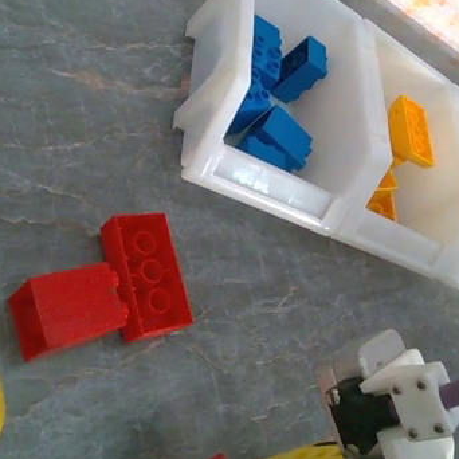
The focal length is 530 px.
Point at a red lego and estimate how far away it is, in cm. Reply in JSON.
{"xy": [70, 308], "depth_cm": 23.2}
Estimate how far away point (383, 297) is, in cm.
42.2
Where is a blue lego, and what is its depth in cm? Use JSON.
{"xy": [275, 129], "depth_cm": 37.1}
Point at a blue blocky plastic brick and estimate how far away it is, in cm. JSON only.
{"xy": [305, 65], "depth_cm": 40.8}
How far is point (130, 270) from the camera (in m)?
0.278
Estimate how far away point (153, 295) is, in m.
0.277
